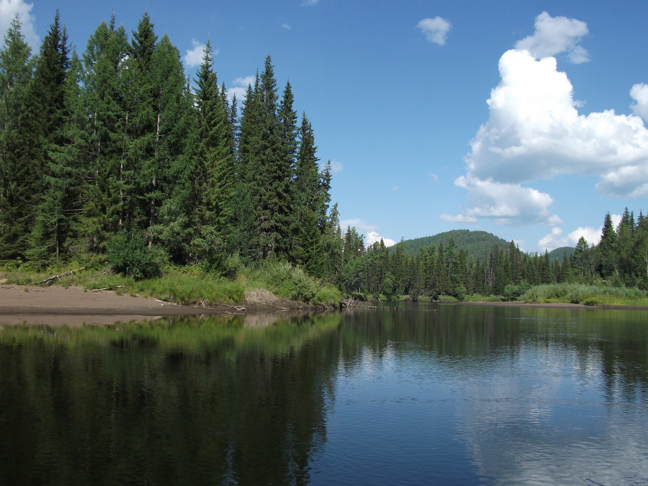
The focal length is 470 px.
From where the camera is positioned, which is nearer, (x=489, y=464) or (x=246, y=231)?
(x=489, y=464)

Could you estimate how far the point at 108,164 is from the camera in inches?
1529

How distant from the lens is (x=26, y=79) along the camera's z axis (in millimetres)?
46654

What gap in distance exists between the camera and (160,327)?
2611 centimetres

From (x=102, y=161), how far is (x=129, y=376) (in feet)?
100.0

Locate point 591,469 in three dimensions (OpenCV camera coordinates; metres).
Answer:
(4.95, 4.21, 8.54)

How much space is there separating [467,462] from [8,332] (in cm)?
2051

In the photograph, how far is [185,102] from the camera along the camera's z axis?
4402 cm

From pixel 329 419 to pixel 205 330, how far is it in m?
16.5

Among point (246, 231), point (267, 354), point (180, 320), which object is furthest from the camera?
point (246, 231)

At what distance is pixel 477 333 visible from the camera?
33231 mm

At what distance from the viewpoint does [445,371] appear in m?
17.8

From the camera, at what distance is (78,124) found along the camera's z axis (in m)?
40.2

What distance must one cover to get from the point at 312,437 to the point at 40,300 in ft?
91.6

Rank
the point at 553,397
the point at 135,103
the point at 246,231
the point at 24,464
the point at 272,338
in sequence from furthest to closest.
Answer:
the point at 246,231
the point at 135,103
the point at 272,338
the point at 553,397
the point at 24,464

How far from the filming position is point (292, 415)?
36.7 feet

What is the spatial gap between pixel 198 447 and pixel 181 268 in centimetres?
3488

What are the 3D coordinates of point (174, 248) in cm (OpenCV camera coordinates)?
(-1367, 49, 4276)

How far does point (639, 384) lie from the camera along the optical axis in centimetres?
1590

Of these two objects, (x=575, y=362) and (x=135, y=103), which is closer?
(x=575, y=362)

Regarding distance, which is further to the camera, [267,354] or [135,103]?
[135,103]

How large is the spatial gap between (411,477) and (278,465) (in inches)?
91.8

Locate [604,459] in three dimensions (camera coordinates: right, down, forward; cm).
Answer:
(552, 426, 904)
